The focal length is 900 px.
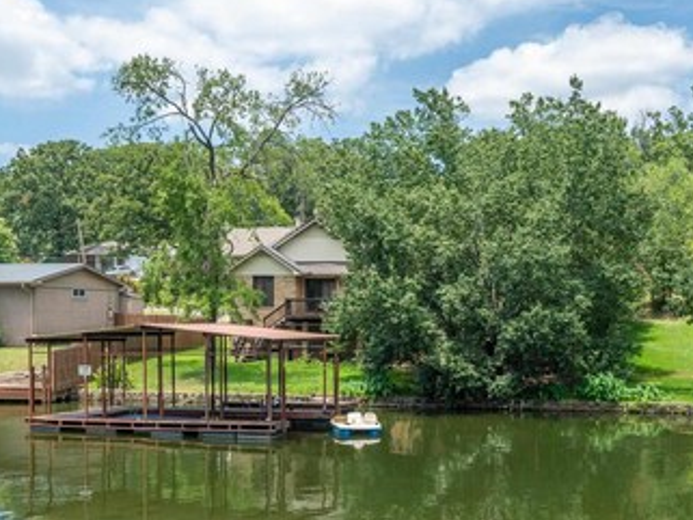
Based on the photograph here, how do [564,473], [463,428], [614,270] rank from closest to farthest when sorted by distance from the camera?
[564,473]
[463,428]
[614,270]

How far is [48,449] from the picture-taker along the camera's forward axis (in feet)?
74.6

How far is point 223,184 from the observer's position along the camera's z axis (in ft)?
129

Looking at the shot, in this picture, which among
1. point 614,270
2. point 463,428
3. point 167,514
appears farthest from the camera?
point 614,270

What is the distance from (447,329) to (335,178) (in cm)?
867

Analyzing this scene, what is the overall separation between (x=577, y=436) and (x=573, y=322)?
5956 mm

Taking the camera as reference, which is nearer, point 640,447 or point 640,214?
point 640,447

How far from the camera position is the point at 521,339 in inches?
1152

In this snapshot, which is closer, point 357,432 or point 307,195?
point 357,432

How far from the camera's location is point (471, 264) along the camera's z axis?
31115mm

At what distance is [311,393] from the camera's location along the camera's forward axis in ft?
102

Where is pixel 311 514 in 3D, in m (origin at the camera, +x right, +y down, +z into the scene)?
(-0.57, 4.30, 15.13)

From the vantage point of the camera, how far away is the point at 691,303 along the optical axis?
30.6 metres

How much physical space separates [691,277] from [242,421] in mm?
16470

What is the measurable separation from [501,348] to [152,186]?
67.1 feet

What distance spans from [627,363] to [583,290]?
3220mm

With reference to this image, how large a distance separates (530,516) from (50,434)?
50.1 feet

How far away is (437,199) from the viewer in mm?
31460

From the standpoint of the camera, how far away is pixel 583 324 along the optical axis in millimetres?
31260

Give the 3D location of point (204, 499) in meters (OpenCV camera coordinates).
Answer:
(-2.59, 4.43, 16.83)

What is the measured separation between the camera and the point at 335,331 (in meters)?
33.5

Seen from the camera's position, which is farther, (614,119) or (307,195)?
(307,195)

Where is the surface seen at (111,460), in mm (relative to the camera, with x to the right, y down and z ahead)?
(-5348, 4655, 21424)
